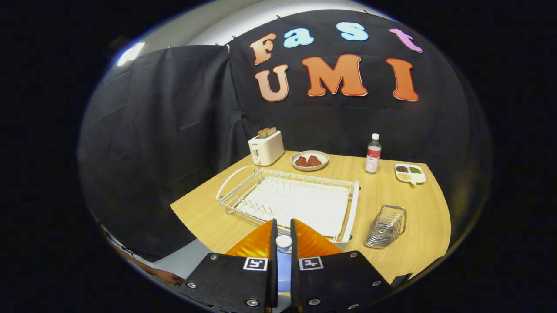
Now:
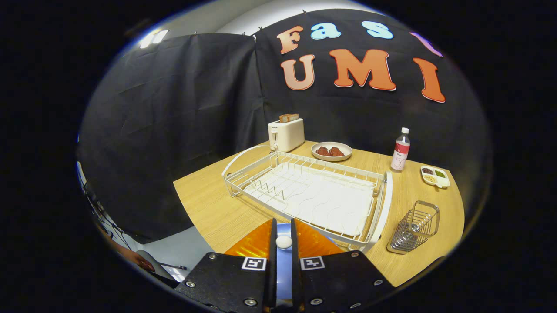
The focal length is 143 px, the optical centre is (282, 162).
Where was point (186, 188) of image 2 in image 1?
[184, 210]
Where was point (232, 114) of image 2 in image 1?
[212, 130]
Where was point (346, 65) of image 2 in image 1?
[318, 74]
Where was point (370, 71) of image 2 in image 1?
[342, 77]
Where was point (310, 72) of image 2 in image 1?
[284, 83]
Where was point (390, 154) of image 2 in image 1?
[365, 157]
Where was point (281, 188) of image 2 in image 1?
[268, 204]
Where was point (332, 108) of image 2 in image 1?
[307, 118]
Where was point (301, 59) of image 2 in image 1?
[274, 70]
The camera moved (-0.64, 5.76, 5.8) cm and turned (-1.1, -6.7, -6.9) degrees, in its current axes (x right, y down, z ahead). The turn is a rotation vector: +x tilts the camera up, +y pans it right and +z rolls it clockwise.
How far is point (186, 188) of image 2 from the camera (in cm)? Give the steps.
Same point in image 1: (184, 210)
Lens distortion: too large to triangulate
Depth by eye ≈ 46.4 cm
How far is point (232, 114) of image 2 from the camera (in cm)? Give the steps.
Same point in image 1: (212, 130)
Lens distortion: too large to triangulate
Depth by eye ≈ 94.2 cm
